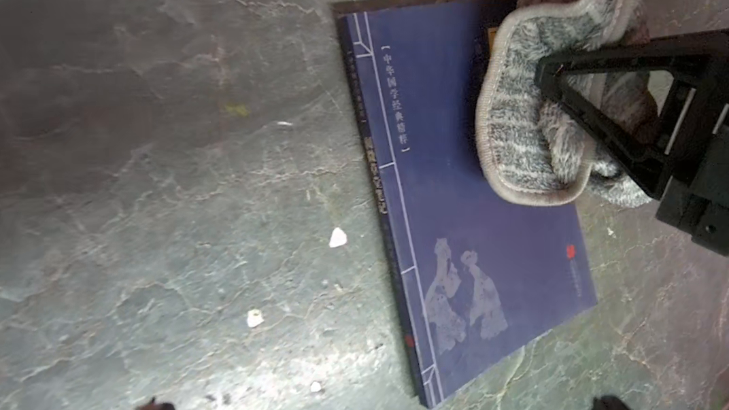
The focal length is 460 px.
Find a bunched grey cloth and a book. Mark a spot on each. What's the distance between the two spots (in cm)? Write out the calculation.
Bunched grey cloth: pixel (516, 119), depth ≈ 23.3 cm
Book: pixel (474, 217), depth ≈ 24.9 cm
Gap in the image plane ≈ 5.2 cm
Depth gap = 24.9 - 23.3 = 1.6 cm
Straight-line distance = √(gap in the image plane² + depth gap²) = √(5.2² + 1.6²) = 5.4 cm
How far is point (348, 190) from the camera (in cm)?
21.9
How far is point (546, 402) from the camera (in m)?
0.294
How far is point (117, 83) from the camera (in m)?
0.170
